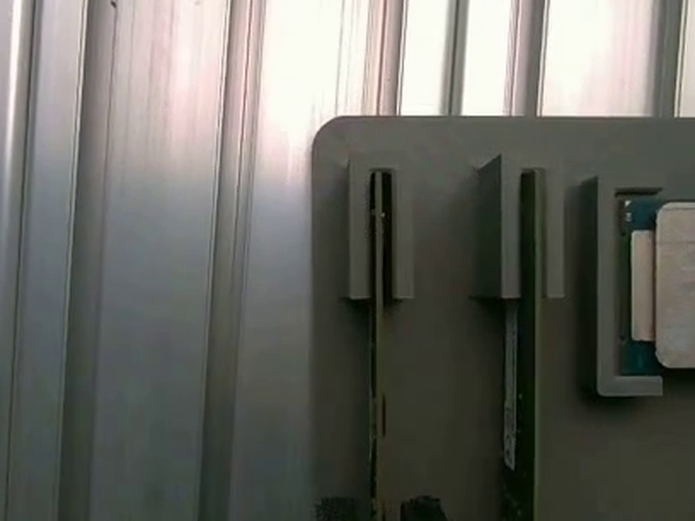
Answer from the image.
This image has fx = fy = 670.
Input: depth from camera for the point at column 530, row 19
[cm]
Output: 19.6
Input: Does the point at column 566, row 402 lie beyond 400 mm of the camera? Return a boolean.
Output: False
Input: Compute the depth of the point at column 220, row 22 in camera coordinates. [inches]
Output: 7.5
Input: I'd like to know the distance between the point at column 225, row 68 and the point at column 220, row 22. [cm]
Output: 1.2
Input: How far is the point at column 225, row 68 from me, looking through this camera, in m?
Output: 0.193
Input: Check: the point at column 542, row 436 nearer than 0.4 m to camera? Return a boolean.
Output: True
